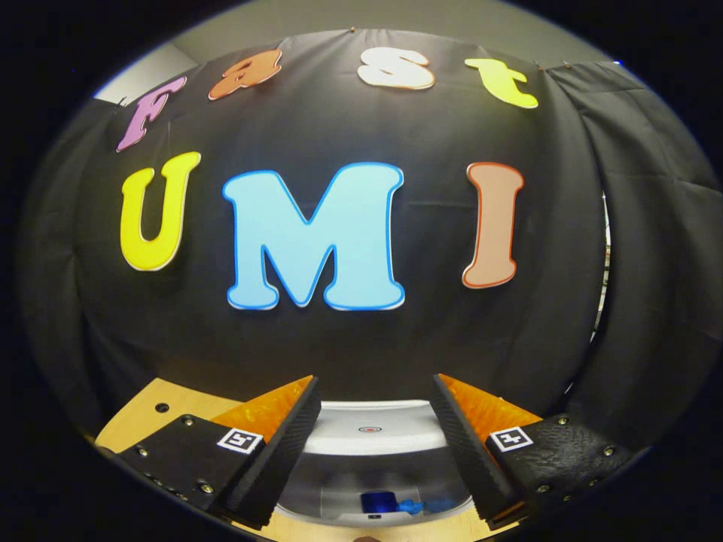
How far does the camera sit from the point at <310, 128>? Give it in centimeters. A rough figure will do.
Approximately 39 cm.
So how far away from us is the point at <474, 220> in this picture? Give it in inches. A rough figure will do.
That's 17 in.
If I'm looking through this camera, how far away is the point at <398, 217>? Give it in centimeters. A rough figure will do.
Somewhere near 42 cm.
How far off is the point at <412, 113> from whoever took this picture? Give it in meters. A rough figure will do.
Close to 0.39 m.
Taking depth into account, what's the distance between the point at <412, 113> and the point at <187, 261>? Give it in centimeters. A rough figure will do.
About 60 cm, straight-line.
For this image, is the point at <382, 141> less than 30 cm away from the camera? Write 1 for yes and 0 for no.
0
